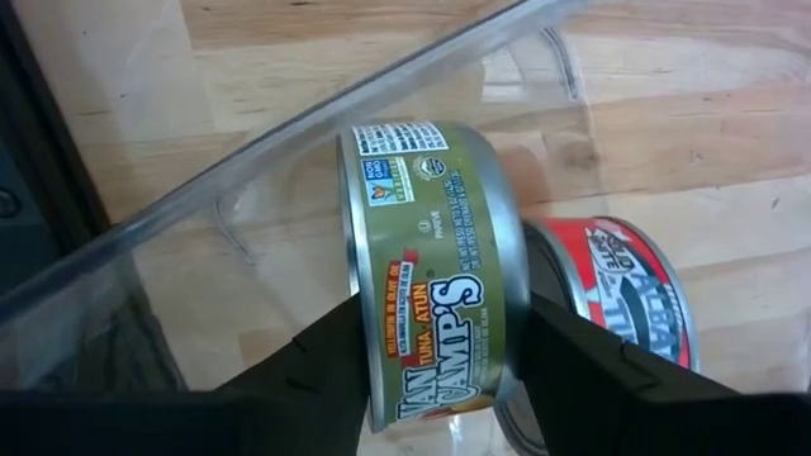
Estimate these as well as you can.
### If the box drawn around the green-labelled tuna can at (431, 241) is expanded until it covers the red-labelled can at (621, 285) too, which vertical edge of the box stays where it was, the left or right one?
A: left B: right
A: left

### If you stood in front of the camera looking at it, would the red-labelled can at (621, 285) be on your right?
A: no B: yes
A: no

